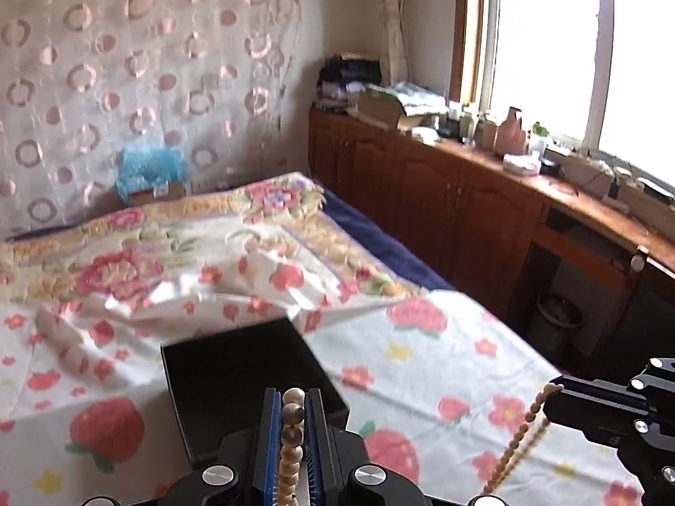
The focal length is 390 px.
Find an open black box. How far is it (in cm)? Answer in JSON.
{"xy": [231, 374], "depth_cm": 36.4}
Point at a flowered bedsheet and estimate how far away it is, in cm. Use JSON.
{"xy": [419, 374], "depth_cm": 38.6}
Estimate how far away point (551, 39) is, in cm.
114.7
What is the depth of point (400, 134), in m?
1.574
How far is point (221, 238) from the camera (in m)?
1.174
